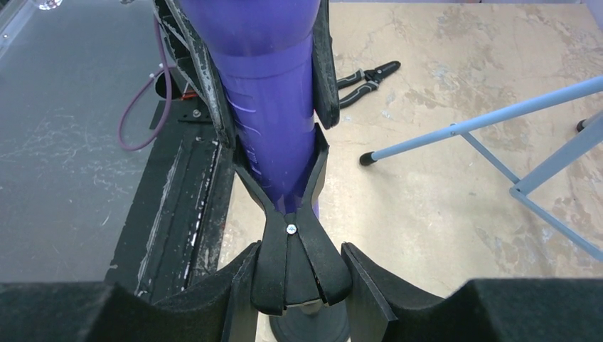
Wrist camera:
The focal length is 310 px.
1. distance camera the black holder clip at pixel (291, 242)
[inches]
5 in
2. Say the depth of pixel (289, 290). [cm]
11 cm
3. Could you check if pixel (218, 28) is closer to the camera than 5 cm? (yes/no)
no
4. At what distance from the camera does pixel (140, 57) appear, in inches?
25 in
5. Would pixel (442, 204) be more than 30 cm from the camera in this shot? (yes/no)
yes
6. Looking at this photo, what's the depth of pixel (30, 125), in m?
0.55 m
